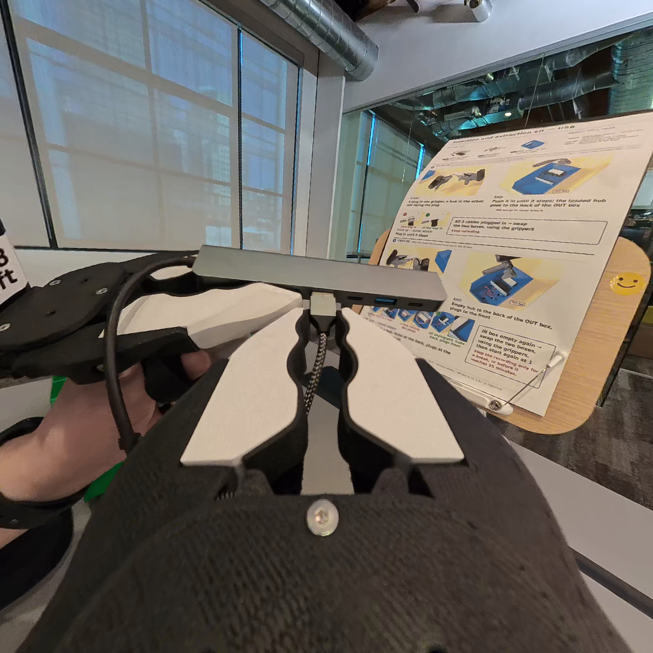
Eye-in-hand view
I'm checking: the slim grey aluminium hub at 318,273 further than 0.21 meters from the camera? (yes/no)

no

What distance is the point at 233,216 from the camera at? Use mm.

Roughly 2977 millimeters from the viewpoint.

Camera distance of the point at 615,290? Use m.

Close to 0.291 meters.

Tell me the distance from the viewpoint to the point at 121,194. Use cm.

Looks like 227.2 centimeters.

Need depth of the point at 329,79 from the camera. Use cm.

The point at 329,79 sits about 302.3 centimeters away.

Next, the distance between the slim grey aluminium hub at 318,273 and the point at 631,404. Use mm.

3188 millimeters or so.

